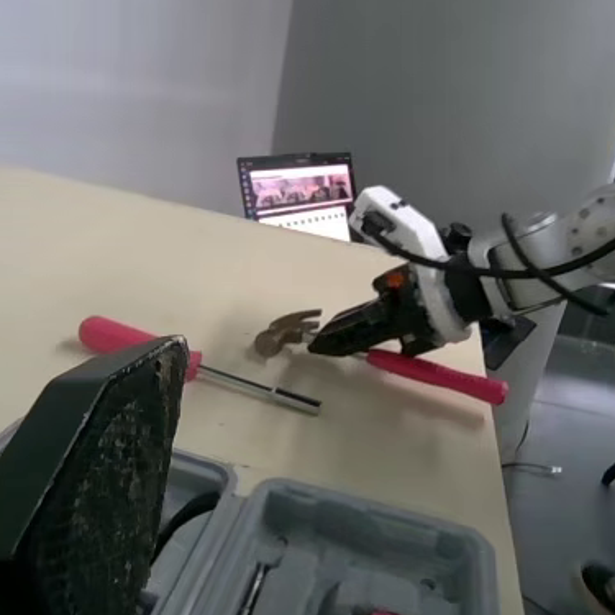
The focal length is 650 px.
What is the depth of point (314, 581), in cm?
26.2
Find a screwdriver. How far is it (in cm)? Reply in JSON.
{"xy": [102, 337], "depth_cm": 42.7}
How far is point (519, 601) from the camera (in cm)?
28.7
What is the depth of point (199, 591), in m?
0.242
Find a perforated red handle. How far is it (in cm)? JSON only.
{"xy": [484, 387], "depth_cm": 45.3}
